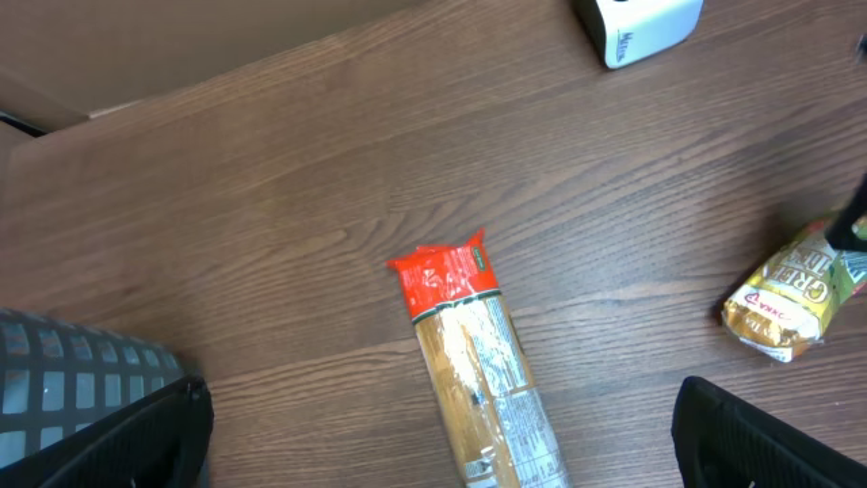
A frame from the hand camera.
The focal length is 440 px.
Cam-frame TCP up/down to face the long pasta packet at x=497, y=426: down
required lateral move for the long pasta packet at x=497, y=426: right
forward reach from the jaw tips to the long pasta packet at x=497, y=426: 170 millimeters
